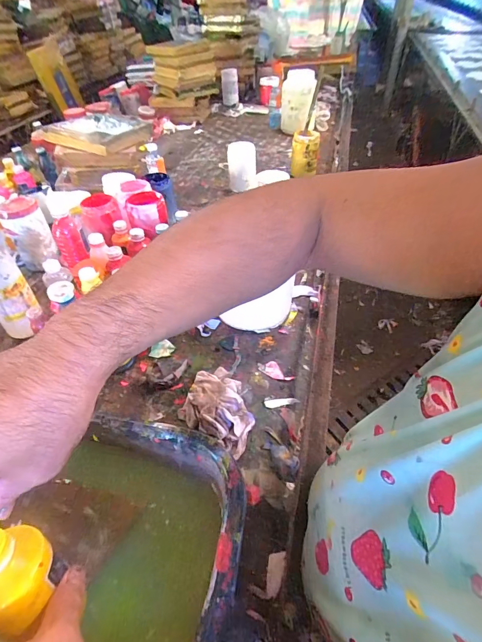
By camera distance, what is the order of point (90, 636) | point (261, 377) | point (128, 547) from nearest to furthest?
point (90, 636) → point (128, 547) → point (261, 377)

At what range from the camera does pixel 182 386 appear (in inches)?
26.16

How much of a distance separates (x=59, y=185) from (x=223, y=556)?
4.039ft

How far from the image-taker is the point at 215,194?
52.27 inches

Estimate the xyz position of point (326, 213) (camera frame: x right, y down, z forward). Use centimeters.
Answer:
(7.2, -9.1, 29.7)

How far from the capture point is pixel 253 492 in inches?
20.48

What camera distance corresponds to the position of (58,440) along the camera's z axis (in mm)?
218

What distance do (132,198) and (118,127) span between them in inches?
22.72

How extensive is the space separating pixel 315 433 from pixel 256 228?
415mm

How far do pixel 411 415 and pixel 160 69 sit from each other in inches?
96.02

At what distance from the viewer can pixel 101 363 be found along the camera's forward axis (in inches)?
8.98

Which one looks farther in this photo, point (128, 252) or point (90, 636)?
point (128, 252)

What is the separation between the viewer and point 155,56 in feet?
6.87

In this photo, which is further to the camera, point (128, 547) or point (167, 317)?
point (128, 547)

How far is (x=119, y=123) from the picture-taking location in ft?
4.28

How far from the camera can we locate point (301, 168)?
135.5 cm

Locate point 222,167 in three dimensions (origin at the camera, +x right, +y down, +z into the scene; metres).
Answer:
(-0.078, -0.650, 1.495)

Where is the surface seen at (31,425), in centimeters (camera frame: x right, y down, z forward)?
(-12.2, 6.1, 20.5)

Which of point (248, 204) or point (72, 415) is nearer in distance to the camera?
point (72, 415)

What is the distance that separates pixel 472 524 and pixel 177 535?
312 millimetres

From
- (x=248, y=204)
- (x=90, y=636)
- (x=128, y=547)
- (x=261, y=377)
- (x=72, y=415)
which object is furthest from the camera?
(x=261, y=377)

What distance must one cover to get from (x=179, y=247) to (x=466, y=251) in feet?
0.69

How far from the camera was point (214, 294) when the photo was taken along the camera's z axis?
0.29 metres
